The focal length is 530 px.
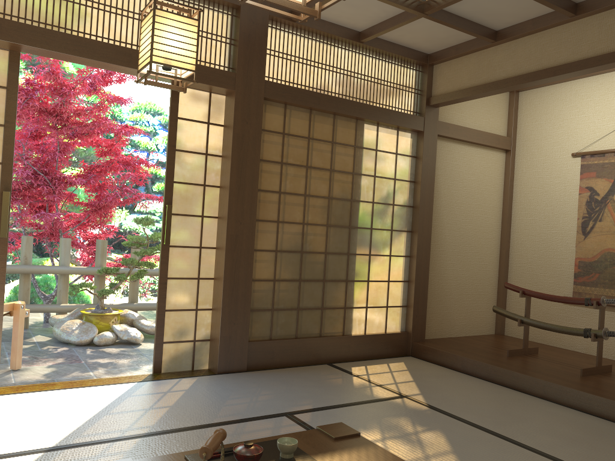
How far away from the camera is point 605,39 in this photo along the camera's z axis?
12.7 feet

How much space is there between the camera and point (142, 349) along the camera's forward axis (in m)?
5.28

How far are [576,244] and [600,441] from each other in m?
2.62

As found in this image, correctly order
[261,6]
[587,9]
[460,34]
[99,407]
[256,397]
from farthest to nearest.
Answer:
[460,34] → [587,9] → [256,397] → [99,407] → [261,6]

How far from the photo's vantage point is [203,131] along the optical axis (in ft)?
14.0

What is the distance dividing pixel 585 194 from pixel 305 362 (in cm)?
324

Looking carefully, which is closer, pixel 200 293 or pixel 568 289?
pixel 200 293

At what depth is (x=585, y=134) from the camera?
5.36 meters

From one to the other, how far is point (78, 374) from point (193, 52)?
9.78 ft

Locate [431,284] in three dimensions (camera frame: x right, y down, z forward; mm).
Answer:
(1279, 561, 5493)

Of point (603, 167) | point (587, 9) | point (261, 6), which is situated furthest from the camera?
point (603, 167)

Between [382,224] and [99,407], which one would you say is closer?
[99,407]

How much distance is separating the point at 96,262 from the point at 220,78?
326cm

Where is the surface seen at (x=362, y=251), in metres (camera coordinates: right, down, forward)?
(0.52, 0.20, 5.02)

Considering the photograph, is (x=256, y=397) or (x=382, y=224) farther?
(x=382, y=224)

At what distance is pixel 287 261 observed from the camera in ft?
15.0

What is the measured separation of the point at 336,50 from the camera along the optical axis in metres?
4.79

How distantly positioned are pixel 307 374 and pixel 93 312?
8.82 ft

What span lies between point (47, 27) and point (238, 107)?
1.40m

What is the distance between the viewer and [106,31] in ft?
12.3

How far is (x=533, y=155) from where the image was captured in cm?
585

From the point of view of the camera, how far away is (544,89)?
5783mm

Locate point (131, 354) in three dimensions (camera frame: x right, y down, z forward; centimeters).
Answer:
(-167, 117, 504)
